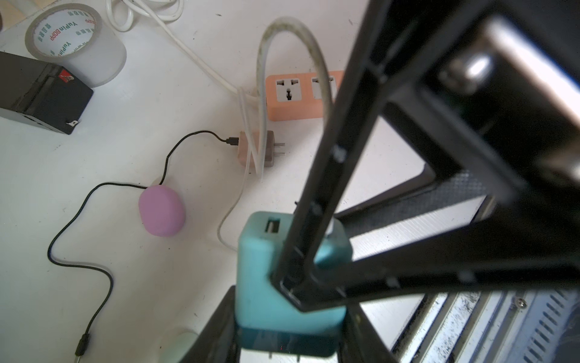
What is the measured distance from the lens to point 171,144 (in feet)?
0.923

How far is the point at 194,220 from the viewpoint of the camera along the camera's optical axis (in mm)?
256

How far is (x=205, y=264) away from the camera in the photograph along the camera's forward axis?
9.56 inches

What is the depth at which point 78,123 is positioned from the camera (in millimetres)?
287

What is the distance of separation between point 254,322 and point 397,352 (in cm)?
23.8

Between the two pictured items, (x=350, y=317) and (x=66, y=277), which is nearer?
(x=350, y=317)

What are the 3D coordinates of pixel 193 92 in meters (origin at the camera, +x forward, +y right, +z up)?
(0.304, -0.143, 0.124)

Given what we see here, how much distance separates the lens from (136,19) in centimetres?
33.7

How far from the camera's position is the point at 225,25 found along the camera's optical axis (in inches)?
13.35

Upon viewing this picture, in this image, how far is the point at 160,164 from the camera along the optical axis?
0.274 meters

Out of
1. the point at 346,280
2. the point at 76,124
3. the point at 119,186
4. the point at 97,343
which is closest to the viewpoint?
the point at 346,280

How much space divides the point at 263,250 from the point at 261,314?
0.024m

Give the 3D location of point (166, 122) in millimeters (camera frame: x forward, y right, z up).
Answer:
(290, -176, 79)

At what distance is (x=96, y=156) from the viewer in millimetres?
274

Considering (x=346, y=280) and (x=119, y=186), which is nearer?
(x=346, y=280)

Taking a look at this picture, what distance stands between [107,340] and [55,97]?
0.925ft

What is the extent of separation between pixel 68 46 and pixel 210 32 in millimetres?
210
